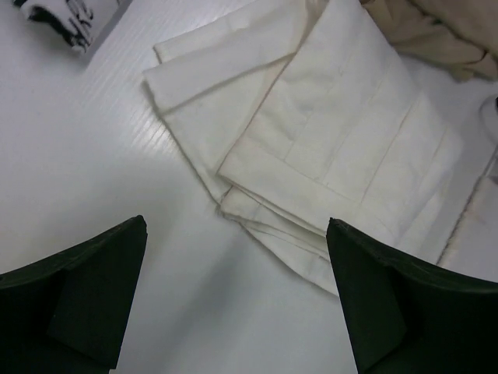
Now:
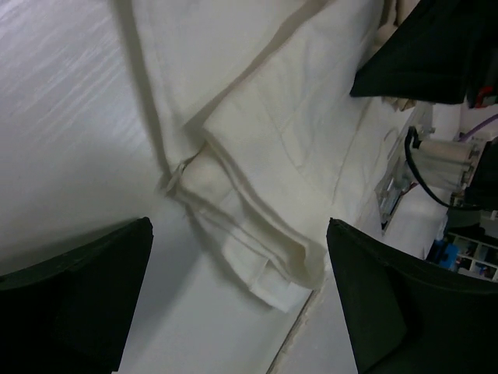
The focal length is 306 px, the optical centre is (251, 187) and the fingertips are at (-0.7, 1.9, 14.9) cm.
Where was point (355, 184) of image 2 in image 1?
[397, 181]
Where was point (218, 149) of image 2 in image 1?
[232, 183]
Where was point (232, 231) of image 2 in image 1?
[280, 236]
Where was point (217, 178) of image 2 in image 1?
[243, 200]
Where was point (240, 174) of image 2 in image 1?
[257, 195]
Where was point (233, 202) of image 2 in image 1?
[267, 215]
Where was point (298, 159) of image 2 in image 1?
[313, 172]
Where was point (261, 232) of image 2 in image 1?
[304, 235]
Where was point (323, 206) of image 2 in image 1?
[353, 205]
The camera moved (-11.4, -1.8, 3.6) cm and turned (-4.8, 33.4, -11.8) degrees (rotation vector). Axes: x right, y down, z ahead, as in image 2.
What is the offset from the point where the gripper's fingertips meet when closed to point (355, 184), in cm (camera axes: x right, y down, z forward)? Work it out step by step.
In image 1: (397, 181)
Lens distortion: small
Without the rotation = (397, 181) rotated by (4.8, -33.4, 11.8) degrees = (211, 166)
Disparity in x = 211 - 355 = -144 px
Pixels from centre = 211 - 251 = -40 px
Depth = (focal length * move right - pixels from centre * move ahead) / disparity = (306 * (-11.4) - (-40) * 3.6) / (-144) = (-3488.4 - (-144)) / (-144) = -3344.4 / (-144) = 23.2 cm
Right of the camera = (x - centre x) * depth / focal length = (355 - 251) * 23.2 / 306 = 7.9 cm
Down from the camera = (y - centre y) * depth / focal length = (184 - 187) * 23.2 / 306 = -0.2 cm
From the fingertips = (right, down, depth) - fingertips = (7.9, -0.2, 23.2) - (-0.7, 1.9, 14.9) = (8.6, -2.1, 8.3) cm
Between the fingers? no
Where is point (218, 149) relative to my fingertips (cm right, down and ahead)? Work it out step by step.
In image 1: (232, 183)
Lens distortion: small
Without the rotation = (232, 183) rotated by (4.8, -33.4, 11.8) degrees = (26, 126)
Disparity in x = 26 - 218 = -192 px
Pixels from centre = 26 - 251 = -225 px
Depth = (focal length * move right - pixels from centre * move ahead) / disparity = (306 * (-11.4) - (-225) * 3.6) / (-192) = (-3488.4 - (-810)) / (-192) = -2678.4 / (-192) = 14.0 cm
Right of the camera = (x - centre x) * depth / focal length = (218 - 251) * 14.0 / 306 = -1.5 cm
Down from the camera = (y - centre y) * depth / focal length = (149 - 187) * 14.0 / 306 = -1.7 cm
From the fingertips = (right, down, depth) - fingertips = (-1.5, -1.7, 14.0) - (-0.7, 1.9, 14.9) = (-0.8, -3.6, -0.9) cm
Between the fingers? no
